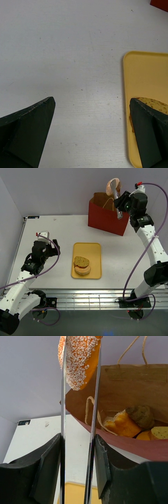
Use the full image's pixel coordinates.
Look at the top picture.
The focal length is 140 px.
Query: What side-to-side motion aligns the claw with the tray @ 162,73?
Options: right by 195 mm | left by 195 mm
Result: right by 195 mm
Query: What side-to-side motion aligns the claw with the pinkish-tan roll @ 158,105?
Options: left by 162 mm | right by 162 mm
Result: right by 162 mm
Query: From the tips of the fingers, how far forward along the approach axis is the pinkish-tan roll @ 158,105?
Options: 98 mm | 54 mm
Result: 98 mm
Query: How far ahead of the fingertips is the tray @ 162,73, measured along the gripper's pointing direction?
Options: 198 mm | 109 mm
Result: 198 mm
